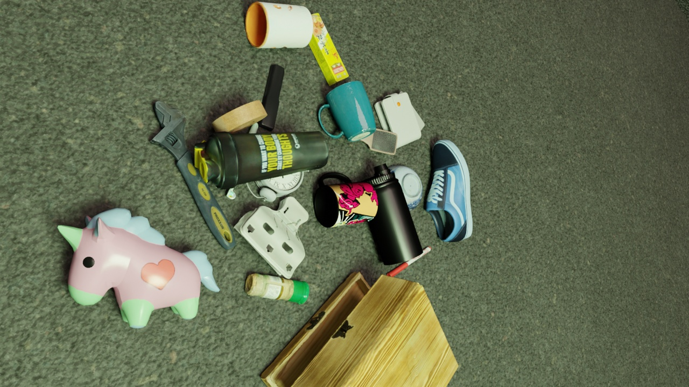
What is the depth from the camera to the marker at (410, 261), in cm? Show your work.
Edge pixels: (388, 276), (431, 248)
Physical size across the view ≈ 11.2 cm
Size in the image = √((431 - 388)² + (276 - 248)²) = 51 px
Focal length ≈ 490 px
Distance from the camera = focal length · physical size / size in the image = 490 · 11.2 / 51 = 107.6 cm
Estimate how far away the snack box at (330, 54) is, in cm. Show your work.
Edge pixels: (311, 14), (343, 79)
Physical size across the view ≈ 15.3 cm
Size in the image = √((343 - 311)² + (79 - 14)²) = 72 px
Distance from the camera = focal length · physical size / size in the image = 490 · 15.3 / 72 = 104.1 cm
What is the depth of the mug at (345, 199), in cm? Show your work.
Edge pixels: (313, 200), (378, 200)
Physical size across the view ≈ 12.9 cm
Size in the image = 378 - 313 = 65 px
Distance from the camera = focal length · physical size / size in the image = 490 · 12.9 / 65 = 97.2 cm
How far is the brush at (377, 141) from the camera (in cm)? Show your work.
Edge pixels: (361, 139), (396, 147)
Physical size across the view ≈ 7.8 cm
Size in the image = √((396 - 361)² + (147 - 139)²) = 36 px
Distance from the camera = focal length · physical size / size in the image = 490 · 7.8 / 36 = 106.2 cm
